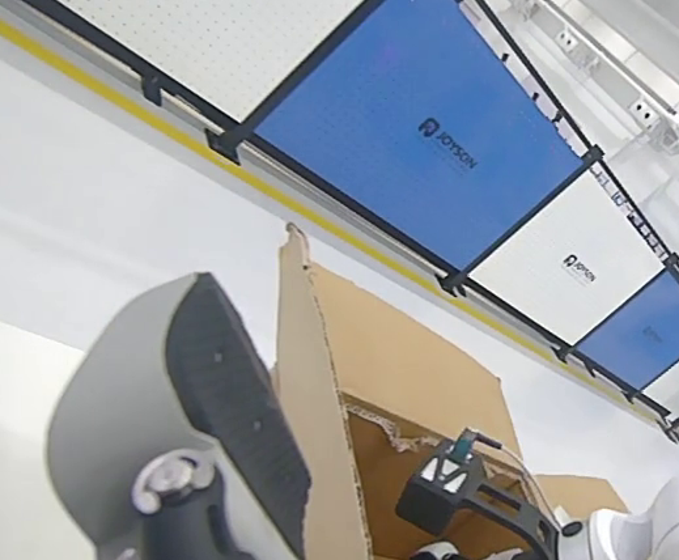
Seen from the camera, pixel (107, 59) lies at a depth of 2.46 m.
The nearer to the camera, of pixel (97, 107) and pixel (554, 173), is pixel (97, 107).
The distance from pixel (11, 261) to pixel (370, 237) is 1.90 m.
The estimated depth of pixel (370, 237) from the camera is 3.23 m.
The z-distance from the camera to pixel (654, 326) is 4.49 m.
The image puts pixel (11, 261) at a depth of 1.52 m.
